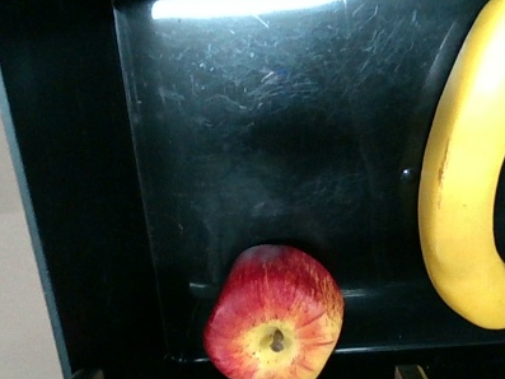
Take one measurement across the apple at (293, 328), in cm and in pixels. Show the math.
True size ≈ 6.0 cm
Edge pixels: (220, 294), (333, 347)
Size in pixels = √((333 − 220)² + (347 − 294)²) = 125 px
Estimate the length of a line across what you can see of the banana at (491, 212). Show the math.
True size ≈ 17.0 cm
Edge pixels: (486, 4), (494, 328)
Size in pixels = √((494 − 486)² + (328 − 4)²) = 324 px
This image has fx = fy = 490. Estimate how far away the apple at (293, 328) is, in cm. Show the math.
Depth = focal length × true size / size in pixels = 490 × 6.0 / 125 = 23.5 cm
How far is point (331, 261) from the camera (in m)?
0.29
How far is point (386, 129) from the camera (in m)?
0.27
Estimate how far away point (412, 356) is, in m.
0.30
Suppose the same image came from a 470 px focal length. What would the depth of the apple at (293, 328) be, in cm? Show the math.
Depth = focal length × true size / size in pixels = 470 × 6.0 / 125 = 22.6 cm
